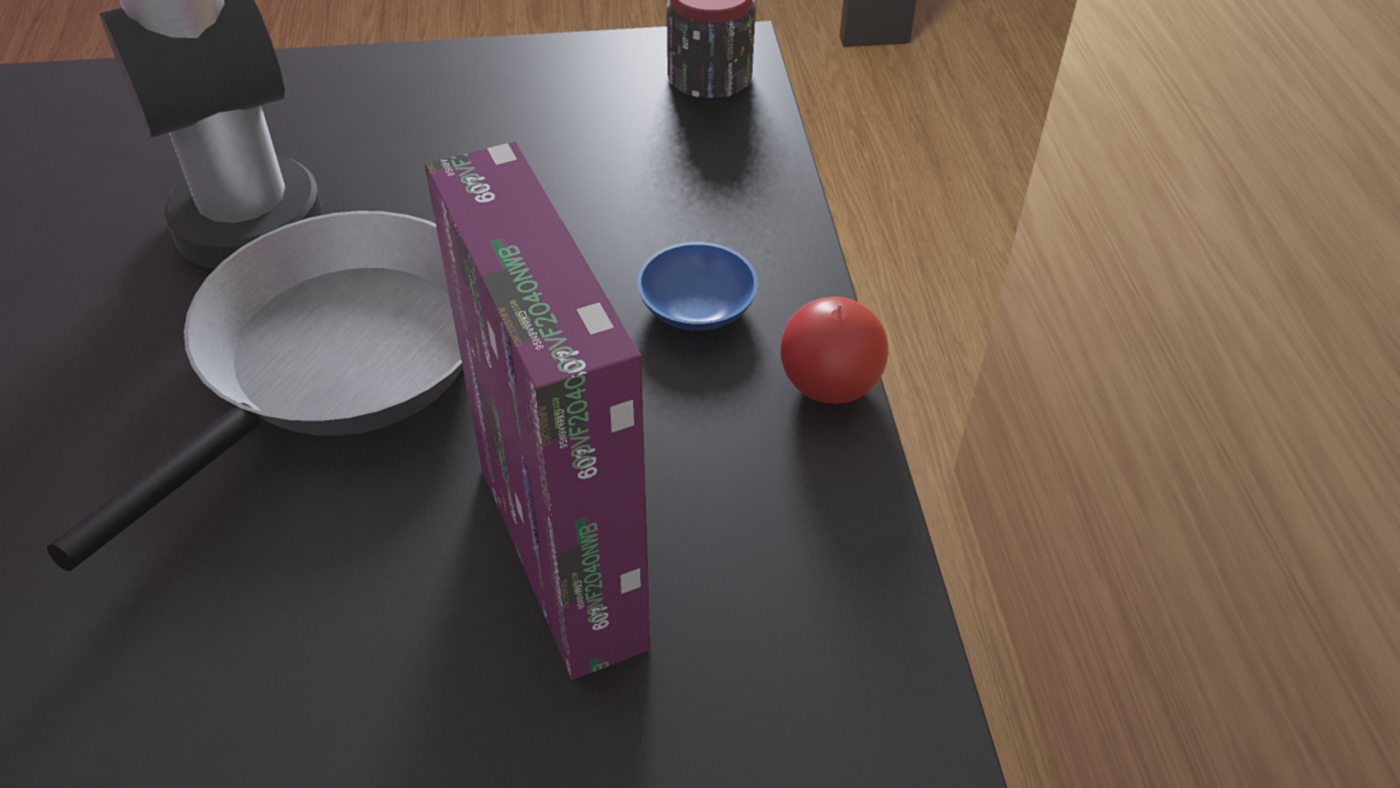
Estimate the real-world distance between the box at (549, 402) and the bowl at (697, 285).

About 46.7 centimeters.

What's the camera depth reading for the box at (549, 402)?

About 61.1 centimeters.

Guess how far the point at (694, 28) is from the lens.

About 119.5 centimeters.

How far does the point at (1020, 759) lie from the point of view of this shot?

About 168.7 centimeters.

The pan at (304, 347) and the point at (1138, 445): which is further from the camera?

The point at (1138, 445).

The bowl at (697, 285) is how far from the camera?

About 106.2 centimeters.

